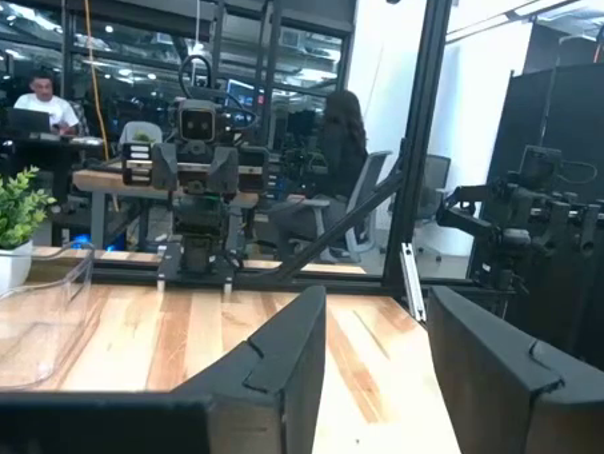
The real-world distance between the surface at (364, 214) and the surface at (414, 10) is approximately 374 centimetres.
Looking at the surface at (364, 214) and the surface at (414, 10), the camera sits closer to the surface at (364, 214).
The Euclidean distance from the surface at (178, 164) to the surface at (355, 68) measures 364 centimetres.
